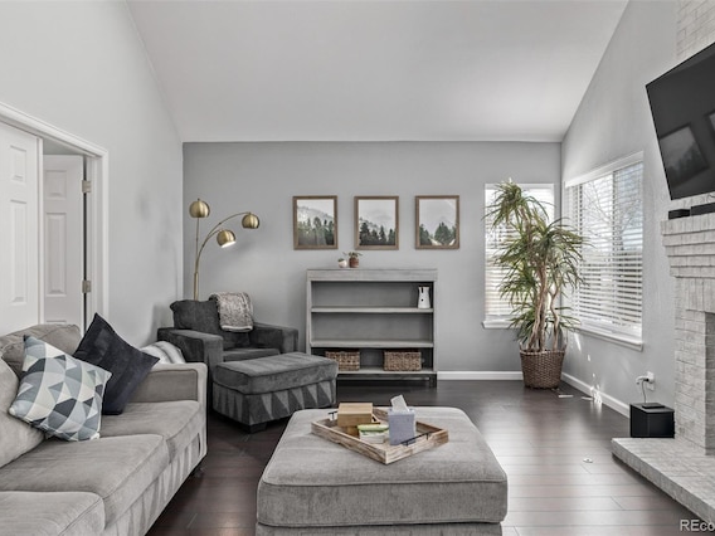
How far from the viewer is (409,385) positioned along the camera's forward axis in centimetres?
569

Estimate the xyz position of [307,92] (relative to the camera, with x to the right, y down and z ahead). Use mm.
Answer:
(-462, -1630, 5380)

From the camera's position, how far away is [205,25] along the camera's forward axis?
15.3ft

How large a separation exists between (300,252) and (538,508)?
3809 mm

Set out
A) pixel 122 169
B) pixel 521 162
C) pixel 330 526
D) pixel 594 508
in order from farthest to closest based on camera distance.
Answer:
1. pixel 521 162
2. pixel 122 169
3. pixel 594 508
4. pixel 330 526

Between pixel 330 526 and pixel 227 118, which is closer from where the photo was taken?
pixel 330 526

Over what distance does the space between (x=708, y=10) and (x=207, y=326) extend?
4329 millimetres

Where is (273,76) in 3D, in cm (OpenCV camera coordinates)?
(-75, -172, 519)

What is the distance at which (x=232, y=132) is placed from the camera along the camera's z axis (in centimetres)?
591

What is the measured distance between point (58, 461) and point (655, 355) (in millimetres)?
3763

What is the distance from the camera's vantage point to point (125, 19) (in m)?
4.42

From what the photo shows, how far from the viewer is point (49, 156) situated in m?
3.92

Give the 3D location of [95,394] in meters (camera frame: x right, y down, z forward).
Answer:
(-1.20, 0.58, 2.65)

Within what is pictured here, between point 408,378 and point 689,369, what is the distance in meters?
2.71

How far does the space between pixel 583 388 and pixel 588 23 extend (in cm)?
316

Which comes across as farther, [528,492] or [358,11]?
[358,11]

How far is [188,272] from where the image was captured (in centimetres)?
605

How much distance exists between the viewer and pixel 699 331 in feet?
11.2

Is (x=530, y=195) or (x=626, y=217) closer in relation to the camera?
(x=626, y=217)

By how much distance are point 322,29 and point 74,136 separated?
2.19 m

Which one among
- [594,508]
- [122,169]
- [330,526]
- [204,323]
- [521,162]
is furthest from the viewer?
[521,162]

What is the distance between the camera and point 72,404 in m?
2.50

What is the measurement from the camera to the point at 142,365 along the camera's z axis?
10.3 ft
